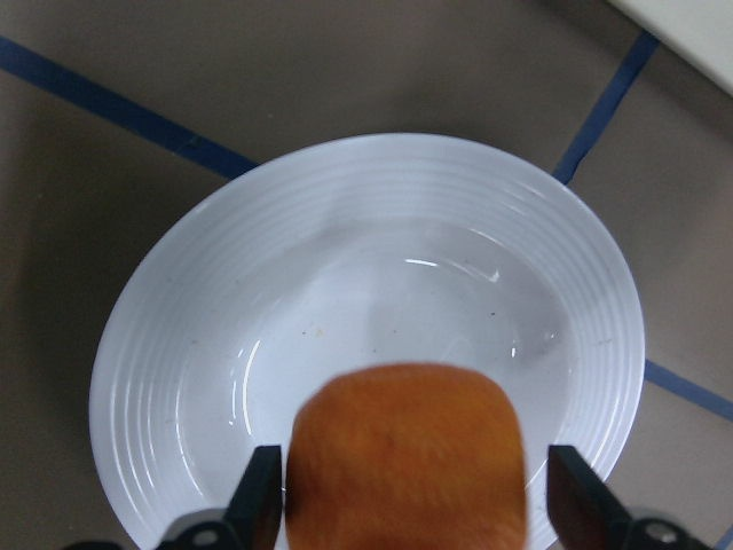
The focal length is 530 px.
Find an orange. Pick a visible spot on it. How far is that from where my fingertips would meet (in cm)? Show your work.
Where the fingertips would meet: at (410, 467), depth ~ 16.0 cm
Orange: at (406, 457), depth ~ 14.3 cm
Forward = object depth - fingertip depth = 14.3 - 16.0 = -1.7 cm
Right of the fingertips ~ -0.3 cm
Down from the fingertips ~ -0.9 cm
Total distance = sqrt(forward**2 + right**2 + down**2) = sqrt((-1.7)**2 + (-0.3)**2 + (-0.9)**2) = 1.9 cm
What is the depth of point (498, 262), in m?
0.213
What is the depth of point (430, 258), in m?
0.215
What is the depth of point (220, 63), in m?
0.190
